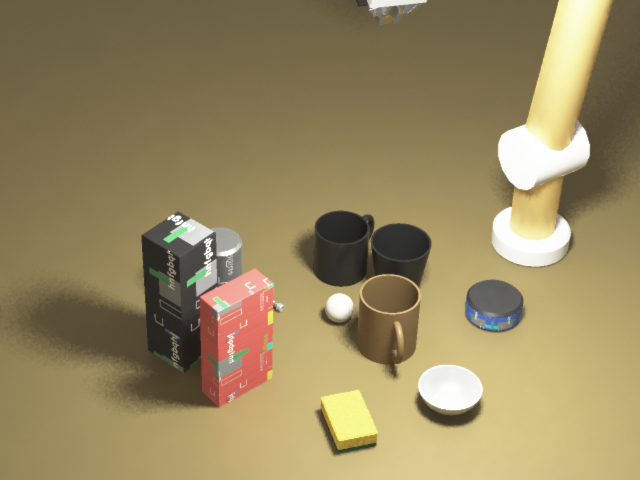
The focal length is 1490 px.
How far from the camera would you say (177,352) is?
2101 millimetres

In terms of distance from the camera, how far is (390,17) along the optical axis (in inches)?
98.95

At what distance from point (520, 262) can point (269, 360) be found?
0.468 metres

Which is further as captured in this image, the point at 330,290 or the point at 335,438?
the point at 330,290

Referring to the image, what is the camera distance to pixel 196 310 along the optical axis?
2072mm

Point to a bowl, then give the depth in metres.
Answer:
[450,389], 2.101 metres

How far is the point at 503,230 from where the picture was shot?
7.670 feet

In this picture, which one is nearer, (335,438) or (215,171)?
(335,438)

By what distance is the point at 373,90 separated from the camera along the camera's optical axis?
270.3 cm

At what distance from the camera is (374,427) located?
79.05 inches

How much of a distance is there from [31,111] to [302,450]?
932 mm

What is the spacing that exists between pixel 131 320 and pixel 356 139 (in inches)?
23.22

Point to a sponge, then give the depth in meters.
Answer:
(348,421), 2.015 meters

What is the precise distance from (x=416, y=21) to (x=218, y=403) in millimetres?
1111

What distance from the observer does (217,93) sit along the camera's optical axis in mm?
2681

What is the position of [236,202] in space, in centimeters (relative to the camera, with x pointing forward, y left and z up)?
(243.1, 13.7, 6.1)

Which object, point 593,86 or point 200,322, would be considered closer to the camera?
point 200,322

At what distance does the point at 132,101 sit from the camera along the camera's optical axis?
8.702 feet

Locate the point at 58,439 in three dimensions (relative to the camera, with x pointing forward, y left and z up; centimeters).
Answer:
(201.1, 35.4, -27.0)
